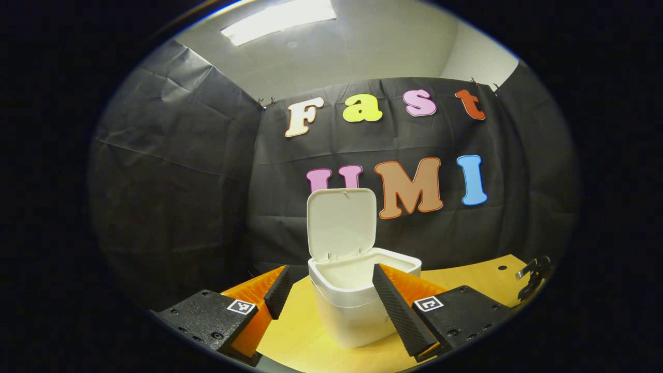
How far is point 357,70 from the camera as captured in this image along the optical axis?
1432 mm

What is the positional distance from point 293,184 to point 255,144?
1.521 feet

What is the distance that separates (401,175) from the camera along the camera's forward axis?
2.303 feet

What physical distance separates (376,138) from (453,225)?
0.615 meters

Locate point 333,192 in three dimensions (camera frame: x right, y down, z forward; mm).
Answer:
(4, 12, 368)

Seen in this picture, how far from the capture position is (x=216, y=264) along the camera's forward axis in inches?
23.09

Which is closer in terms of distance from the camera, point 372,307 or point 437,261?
point 372,307

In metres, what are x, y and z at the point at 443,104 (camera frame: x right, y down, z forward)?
(0.613, -0.521, 0.623)

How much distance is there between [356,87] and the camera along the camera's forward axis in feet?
2.748

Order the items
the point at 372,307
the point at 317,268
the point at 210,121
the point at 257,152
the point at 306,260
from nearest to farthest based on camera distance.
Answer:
the point at 372,307, the point at 317,268, the point at 210,121, the point at 306,260, the point at 257,152

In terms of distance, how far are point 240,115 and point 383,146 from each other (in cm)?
86.9

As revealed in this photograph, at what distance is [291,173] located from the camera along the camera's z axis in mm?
912

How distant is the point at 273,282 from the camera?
4.17 inches

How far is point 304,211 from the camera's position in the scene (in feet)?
2.850

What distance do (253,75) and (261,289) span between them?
245.6cm

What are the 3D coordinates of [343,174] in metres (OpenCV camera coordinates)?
(0.060, -0.075, 0.801)

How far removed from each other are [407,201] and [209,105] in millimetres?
1111

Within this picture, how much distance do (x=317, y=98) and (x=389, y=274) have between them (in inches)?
43.98

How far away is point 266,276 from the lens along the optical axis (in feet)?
0.360

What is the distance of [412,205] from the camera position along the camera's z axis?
0.683 m

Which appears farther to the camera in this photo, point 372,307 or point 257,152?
point 257,152

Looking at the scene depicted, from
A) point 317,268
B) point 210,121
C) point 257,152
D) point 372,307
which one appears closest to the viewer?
point 372,307

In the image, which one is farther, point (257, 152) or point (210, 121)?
point (257, 152)
